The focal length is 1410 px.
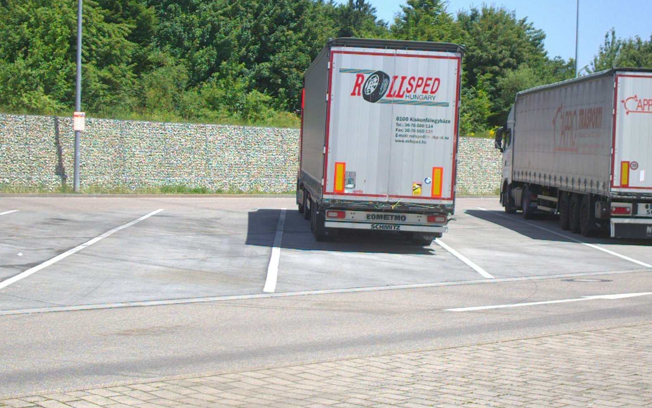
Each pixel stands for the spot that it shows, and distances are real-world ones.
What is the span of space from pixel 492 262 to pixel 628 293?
6459 millimetres

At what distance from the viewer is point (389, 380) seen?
9.78 meters

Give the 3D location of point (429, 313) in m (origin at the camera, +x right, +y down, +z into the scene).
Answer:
(1.18, 1.24, 16.07)

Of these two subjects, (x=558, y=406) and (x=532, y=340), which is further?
(x=532, y=340)

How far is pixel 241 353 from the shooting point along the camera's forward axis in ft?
39.1

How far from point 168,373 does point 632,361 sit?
12.0ft

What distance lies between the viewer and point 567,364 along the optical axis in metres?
10.8

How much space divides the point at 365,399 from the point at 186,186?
1681 inches

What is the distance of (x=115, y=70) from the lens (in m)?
52.6

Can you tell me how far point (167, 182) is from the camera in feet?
167

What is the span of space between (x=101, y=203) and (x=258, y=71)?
1861 cm

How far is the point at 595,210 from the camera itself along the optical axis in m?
35.4

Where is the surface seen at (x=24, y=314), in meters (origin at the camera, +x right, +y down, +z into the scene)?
(-3.37, 1.23, 15.68)

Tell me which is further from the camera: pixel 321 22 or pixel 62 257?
pixel 321 22

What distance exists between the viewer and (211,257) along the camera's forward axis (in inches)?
948

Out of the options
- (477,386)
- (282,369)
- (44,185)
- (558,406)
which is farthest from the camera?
(44,185)

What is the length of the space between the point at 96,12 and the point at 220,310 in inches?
1490

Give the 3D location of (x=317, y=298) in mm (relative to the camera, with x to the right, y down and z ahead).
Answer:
(-106, 1223, 18271)

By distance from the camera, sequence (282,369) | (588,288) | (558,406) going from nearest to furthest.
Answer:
(558,406) → (282,369) → (588,288)

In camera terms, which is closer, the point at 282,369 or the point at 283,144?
the point at 282,369

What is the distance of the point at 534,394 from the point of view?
9416mm

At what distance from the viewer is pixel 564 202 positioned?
4160 centimetres

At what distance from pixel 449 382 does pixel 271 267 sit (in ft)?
41.9
